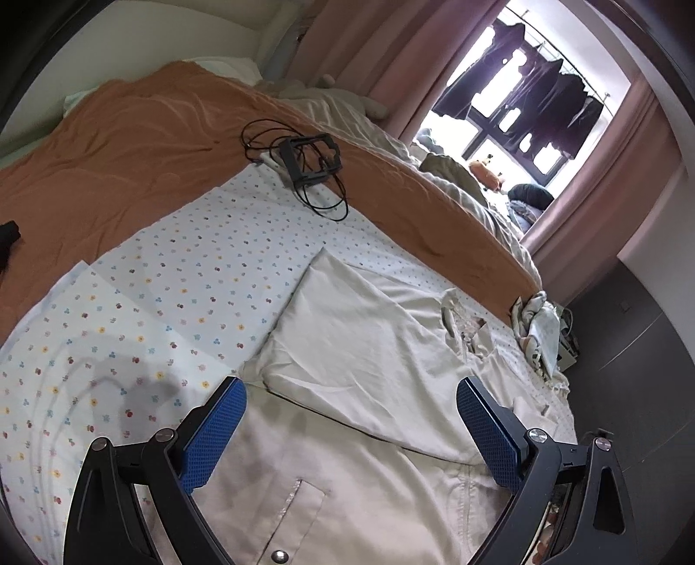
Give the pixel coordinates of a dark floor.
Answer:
[643,348]

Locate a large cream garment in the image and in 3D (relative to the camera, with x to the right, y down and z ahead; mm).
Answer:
(361, 348), at (17, 63, 367)

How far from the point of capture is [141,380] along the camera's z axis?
18.7cm

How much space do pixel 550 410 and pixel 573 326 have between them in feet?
4.633

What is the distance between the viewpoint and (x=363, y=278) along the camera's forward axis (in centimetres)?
46.9

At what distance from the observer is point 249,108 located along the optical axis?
1.711 feet

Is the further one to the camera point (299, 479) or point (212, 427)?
point (299, 479)

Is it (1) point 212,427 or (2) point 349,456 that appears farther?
(2) point 349,456

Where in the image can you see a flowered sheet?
(174, 278)

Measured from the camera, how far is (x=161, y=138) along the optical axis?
1.202 ft

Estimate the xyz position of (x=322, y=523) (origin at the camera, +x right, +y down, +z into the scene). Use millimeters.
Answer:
(-24, 198, 179)

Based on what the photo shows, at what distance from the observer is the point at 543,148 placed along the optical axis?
4.134ft

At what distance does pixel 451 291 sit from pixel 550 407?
0.471 meters

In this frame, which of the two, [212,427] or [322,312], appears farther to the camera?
[322,312]

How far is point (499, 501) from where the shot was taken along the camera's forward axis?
0.936 ft

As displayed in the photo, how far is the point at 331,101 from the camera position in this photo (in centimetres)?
76.8

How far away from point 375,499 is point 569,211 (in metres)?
1.728

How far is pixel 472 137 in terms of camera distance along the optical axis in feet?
6.028

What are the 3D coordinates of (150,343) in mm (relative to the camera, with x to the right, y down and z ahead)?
(-199, 41, 214)

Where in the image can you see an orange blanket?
(130, 144)

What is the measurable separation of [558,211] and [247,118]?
1.606 meters

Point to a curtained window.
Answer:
[530, 104]
